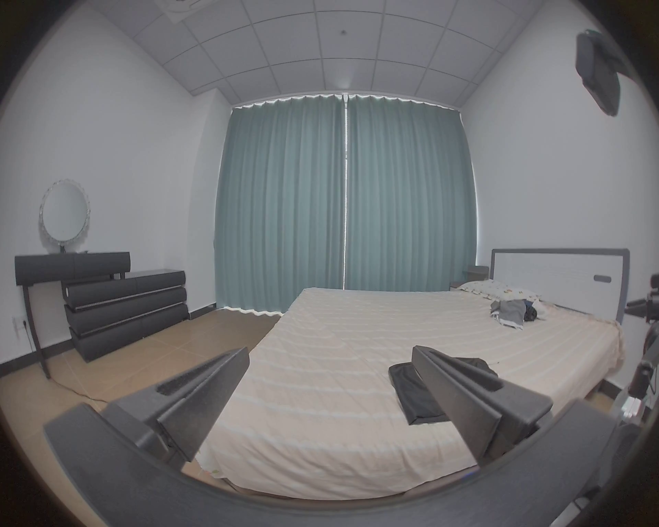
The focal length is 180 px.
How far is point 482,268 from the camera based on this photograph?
171.3 centimetres

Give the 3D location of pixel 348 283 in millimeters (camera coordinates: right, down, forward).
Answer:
(235, 220, 2006)

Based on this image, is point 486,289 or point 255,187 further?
point 255,187

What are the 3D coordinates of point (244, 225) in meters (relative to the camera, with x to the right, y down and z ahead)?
(-1.011, -0.465, 2.025)

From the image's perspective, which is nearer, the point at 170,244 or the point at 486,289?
the point at 486,289

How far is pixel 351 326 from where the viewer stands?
0.807 m

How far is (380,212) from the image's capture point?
75.78 inches

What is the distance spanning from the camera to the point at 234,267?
206.7 centimetres

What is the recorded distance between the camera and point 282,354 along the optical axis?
0.530 metres

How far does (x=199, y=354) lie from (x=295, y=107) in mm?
2902

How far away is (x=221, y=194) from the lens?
6.578ft

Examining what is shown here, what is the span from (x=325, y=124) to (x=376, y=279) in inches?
78.91

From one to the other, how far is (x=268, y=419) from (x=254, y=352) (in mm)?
263

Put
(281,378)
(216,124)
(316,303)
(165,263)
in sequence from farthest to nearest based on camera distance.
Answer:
(216,124), (165,263), (316,303), (281,378)

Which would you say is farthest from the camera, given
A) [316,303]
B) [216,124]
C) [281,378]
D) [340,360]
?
[216,124]

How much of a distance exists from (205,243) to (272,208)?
3.018 feet

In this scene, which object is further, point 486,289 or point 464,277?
point 464,277

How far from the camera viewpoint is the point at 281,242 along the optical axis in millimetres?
2015

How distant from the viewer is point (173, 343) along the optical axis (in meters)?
1.080

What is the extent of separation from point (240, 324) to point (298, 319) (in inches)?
47.64

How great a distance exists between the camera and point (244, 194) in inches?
78.71

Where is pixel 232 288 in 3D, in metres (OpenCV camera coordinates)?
(-1.217, 0.311, 2.090)

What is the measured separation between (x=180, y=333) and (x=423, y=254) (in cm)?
264.6
